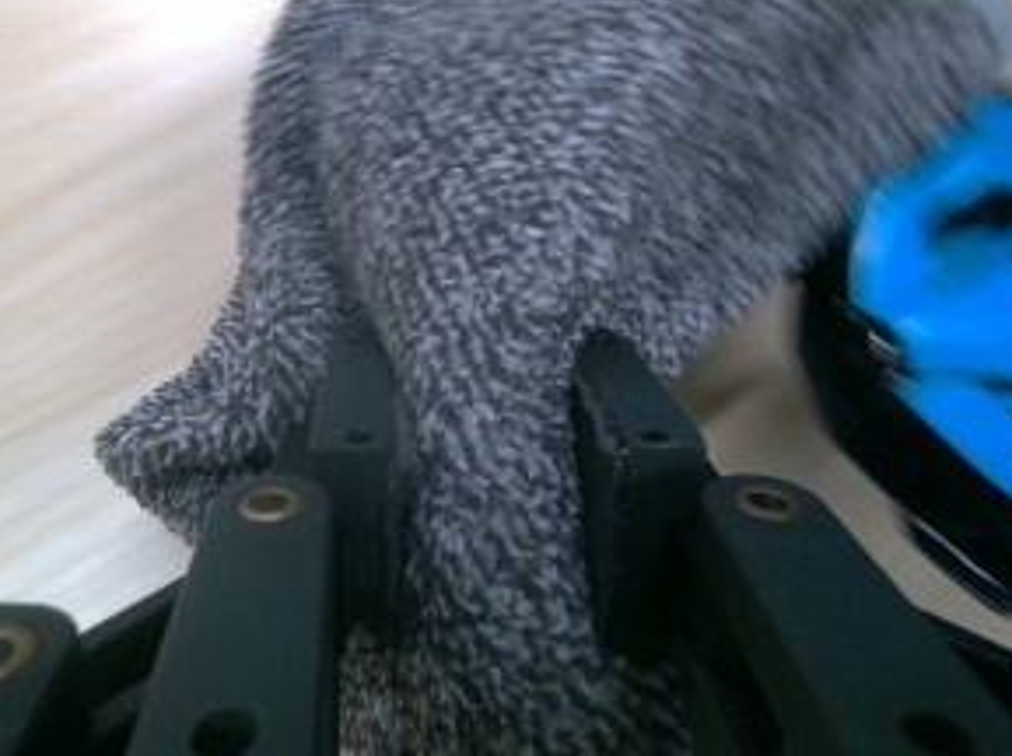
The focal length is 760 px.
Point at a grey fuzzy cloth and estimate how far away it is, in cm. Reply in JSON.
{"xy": [590, 106], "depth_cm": 9.1}
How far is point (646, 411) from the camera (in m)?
0.076
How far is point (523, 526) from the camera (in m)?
0.076
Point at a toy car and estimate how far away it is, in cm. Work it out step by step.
Position in the image: (971, 316)
Opposite edges: (971, 117), (971, 589)
Size in the image = 589 - 117 = 472 px
Actual size: about 5.5 cm
Distance = focal length * actual size / size in the image = 760 * 5.5 / 472 = 8.9 cm
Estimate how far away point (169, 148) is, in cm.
16.9
